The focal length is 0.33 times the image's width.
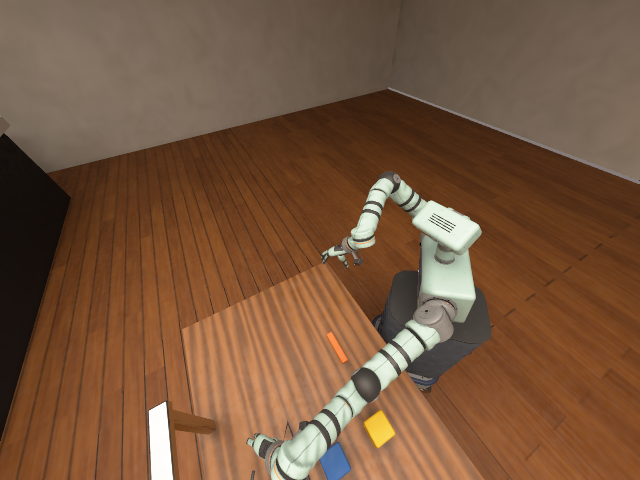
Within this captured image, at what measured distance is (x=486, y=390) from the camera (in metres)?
1.594

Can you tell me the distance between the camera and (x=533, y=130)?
12.387 feet

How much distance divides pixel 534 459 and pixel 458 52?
18.613ft

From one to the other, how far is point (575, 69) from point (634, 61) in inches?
20.47

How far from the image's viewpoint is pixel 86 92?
3.463 meters

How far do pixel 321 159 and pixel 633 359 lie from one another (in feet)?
12.116

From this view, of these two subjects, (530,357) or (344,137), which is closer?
(530,357)

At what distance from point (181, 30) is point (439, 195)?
446.0 centimetres

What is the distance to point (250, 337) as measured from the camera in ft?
3.567

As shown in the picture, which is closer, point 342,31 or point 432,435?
point 432,435

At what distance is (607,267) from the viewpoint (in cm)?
219.2

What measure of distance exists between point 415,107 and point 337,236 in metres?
4.103

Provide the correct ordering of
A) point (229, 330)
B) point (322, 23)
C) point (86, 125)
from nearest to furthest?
point (229, 330)
point (86, 125)
point (322, 23)

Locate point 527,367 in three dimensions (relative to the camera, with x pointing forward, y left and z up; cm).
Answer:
(167.5, -147.8, -90.8)

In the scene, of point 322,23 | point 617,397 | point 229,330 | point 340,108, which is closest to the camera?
point 229,330

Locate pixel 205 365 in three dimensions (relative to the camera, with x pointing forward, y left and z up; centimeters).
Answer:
(101.5, 49.4, -54.2)

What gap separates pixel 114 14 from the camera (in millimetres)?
3138

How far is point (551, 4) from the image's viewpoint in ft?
10.193

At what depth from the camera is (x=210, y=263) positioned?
7.962 ft

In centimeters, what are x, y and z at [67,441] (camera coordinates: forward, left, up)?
(150.9, 162.0, -129.3)

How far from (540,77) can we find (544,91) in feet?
0.688

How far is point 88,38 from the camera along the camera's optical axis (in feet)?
10.368
